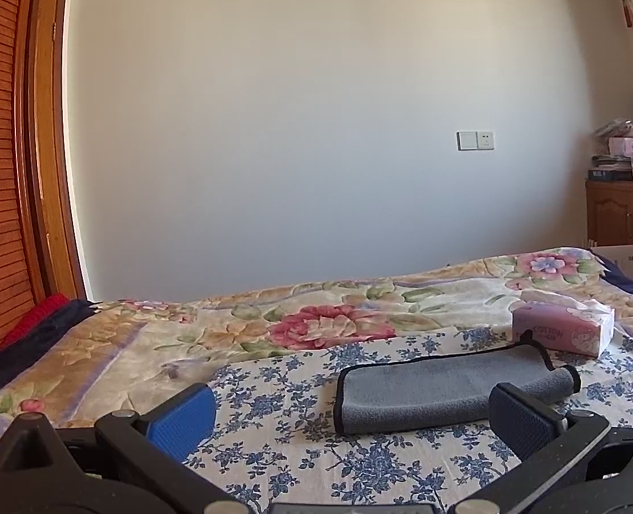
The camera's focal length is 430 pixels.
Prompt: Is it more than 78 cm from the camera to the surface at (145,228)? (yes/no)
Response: Yes.

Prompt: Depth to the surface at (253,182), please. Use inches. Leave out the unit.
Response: 72.7

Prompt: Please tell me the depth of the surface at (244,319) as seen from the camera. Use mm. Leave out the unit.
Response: 989

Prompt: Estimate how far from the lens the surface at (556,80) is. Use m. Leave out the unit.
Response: 1.700

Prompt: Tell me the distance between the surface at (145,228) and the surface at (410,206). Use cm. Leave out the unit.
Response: 122.2

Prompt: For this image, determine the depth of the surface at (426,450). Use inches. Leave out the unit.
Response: 15.5

